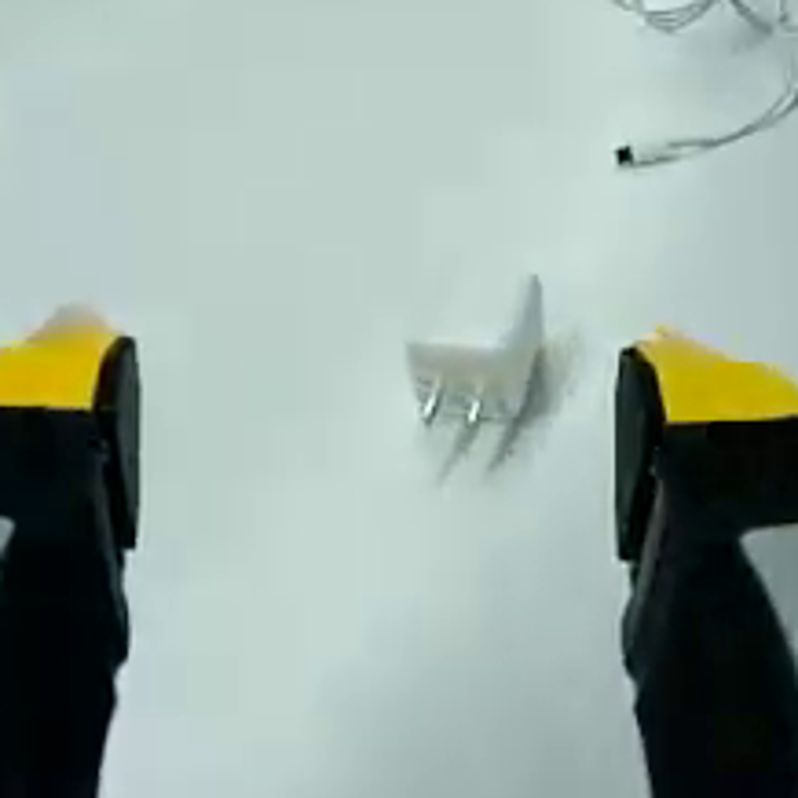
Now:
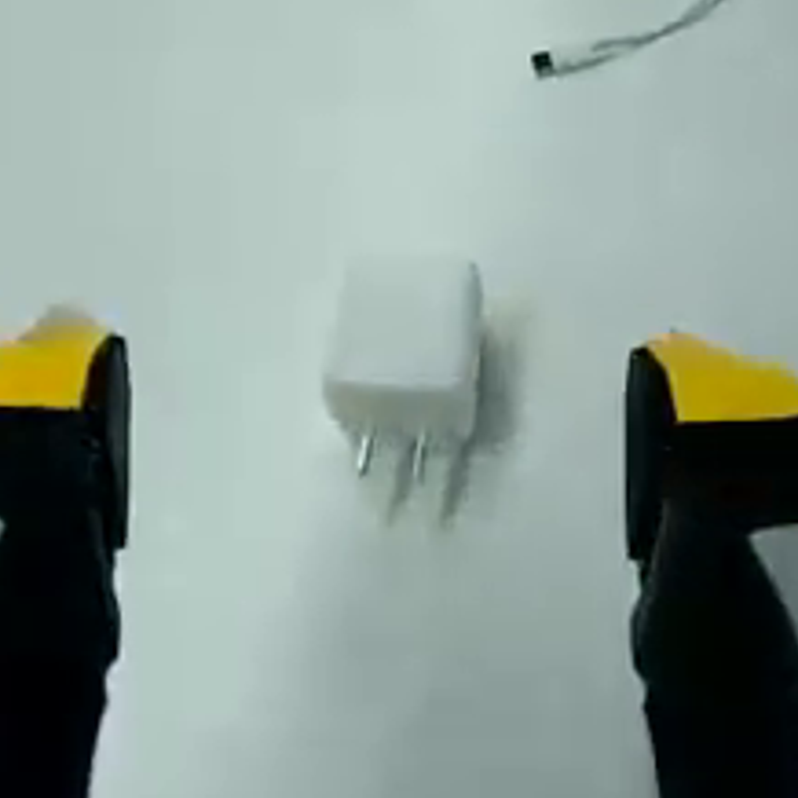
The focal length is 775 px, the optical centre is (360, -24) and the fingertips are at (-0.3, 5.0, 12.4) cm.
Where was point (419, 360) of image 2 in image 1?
[483, 333]
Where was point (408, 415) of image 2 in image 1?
[471, 375]
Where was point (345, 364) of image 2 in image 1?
[424, 334]
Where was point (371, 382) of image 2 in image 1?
[446, 343]
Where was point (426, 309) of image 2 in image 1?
[492, 297]
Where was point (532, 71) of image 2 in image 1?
[615, 162]
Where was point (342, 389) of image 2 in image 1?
[421, 352]
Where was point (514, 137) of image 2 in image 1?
[593, 213]
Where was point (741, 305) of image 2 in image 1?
[764, 345]
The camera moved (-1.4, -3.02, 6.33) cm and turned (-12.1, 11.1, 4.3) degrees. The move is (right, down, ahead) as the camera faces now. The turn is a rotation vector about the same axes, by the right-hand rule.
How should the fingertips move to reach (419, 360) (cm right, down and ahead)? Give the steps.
Same point in image 1: (483, 333)
Lens distortion: significant, but it mostly cancels in the depth
With the camera's turn undone = (483, 333) rotated by (12.1, -11.1, -4.3) degrees = (347, 142)
Parallax in y = 142 - 360 = -218 px
Pixels from centre = 142 - (-24) = 166 px
Depth = (focal length * move down - pixels from centre * move ahead) / parallax = (775 * (-3.02) - 166 * 6.33) / (-218) = (-2340.5 - 1050.78) / (-218) = -3391.28 / (-218) = 15.6 cm
Right of the camera: about 1.3 cm
Down from the camera: about 8.5 cm
Offset = (right, down, depth) - fingertips = (1.3, 8.5, 15.6) - (-0.3, 5.0, 12.4) = (1.6, 3.5, 3.2) cm
Between the fingers? no
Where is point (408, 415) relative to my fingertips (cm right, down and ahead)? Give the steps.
Same point in image 1: (471, 375)
Lens distortion: significant, but it mostly cancels in the depth
With the camera's turn undone = (471, 375) rotated by (12.1, -11.1, -4.3) degrees = (338, 179)
Parallax in y = 179 - 415 = -236 px
Pixels from centre = 179 - (-24) = 203 px
Depth = (focal length * move down - pixels from centre * move ahead) / parallax = (775 * (-3.02) - 203 * 6.33) / (-236) = (-2340.5 - 1284.99) / (-236) = -3625.49 / (-236) = 15.4 cm
Right of the camera: about 1.1 cm
Down from the camera: about 9.9 cm
Offset = (right, down, depth) - fingertips = (1.1, 9.9, 15.4) - (-0.3, 5.0, 12.4) = (1.4, 4.9, 3.0) cm
Between the fingers? no
